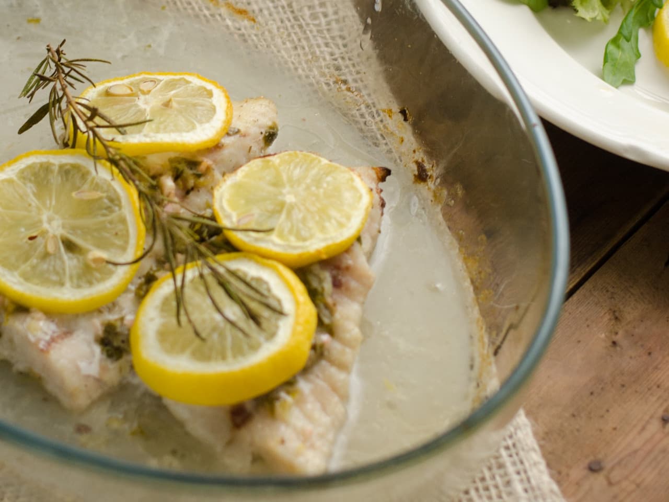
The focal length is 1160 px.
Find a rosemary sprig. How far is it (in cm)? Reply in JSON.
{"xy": [147, 188], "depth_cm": 40.5}
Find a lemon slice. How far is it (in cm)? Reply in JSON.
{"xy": [221, 340], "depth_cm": 35.1}
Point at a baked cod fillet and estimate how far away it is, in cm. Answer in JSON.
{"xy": [313, 389], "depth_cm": 37.2}
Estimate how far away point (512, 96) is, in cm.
40.1
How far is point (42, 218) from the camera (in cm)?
39.2
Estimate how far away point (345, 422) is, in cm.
37.7
